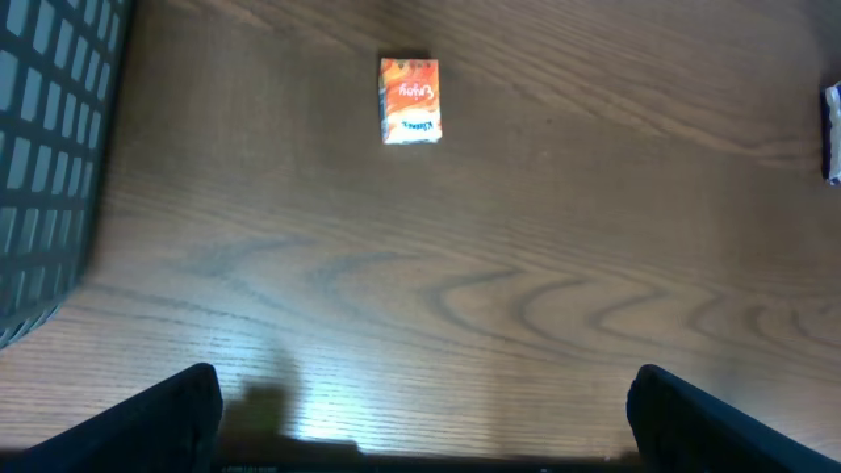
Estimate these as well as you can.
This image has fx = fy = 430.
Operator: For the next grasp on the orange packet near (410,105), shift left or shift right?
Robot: Left
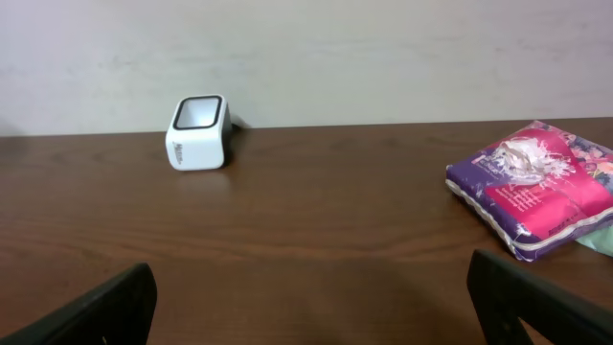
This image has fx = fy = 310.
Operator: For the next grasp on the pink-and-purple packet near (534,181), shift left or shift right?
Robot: Right
